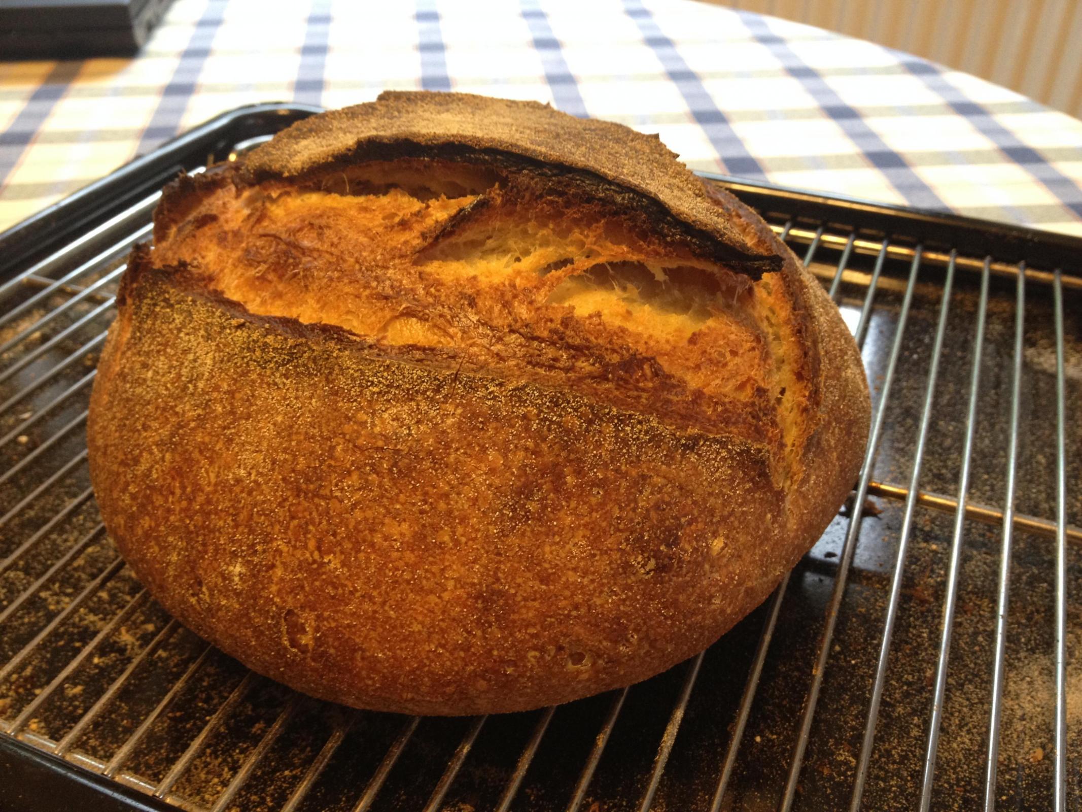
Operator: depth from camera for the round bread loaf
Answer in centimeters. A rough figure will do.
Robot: Approximately 37 centimeters.
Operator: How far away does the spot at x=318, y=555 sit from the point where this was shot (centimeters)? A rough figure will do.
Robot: Approximately 37 centimeters.
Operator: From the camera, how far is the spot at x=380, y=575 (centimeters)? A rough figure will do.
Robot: Approximately 36 centimeters.
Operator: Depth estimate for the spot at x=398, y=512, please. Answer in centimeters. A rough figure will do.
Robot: Approximately 36 centimeters.
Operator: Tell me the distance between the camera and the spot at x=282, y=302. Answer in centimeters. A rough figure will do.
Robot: Approximately 41 centimeters.
